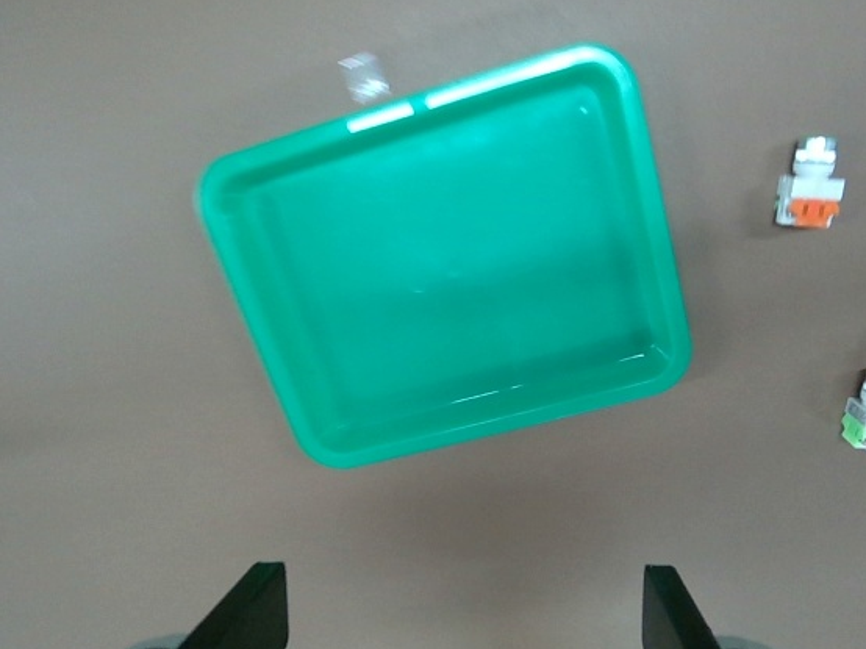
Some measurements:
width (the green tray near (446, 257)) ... 32.3 cm
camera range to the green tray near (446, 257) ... 47.4 cm
